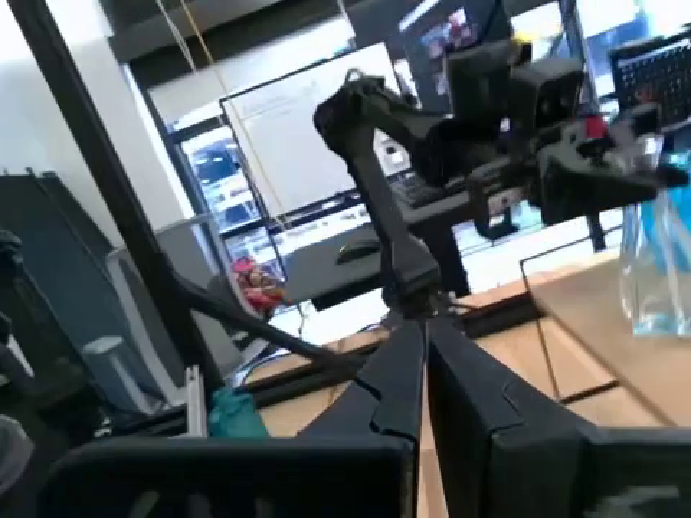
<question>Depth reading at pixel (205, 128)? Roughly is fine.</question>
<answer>349 cm</answer>
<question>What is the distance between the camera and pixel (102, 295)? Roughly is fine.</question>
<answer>313 cm</answer>
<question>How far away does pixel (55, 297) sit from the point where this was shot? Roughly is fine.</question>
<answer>284 cm</answer>
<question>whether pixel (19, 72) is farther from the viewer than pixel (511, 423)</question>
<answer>yes</answer>
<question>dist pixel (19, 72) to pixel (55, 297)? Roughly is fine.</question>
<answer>159 cm</answer>
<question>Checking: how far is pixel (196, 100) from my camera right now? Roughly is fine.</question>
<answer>344 cm</answer>
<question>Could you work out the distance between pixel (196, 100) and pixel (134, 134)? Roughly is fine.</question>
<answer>50 cm</answer>
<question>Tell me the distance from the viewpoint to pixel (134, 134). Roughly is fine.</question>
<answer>340 cm</answer>
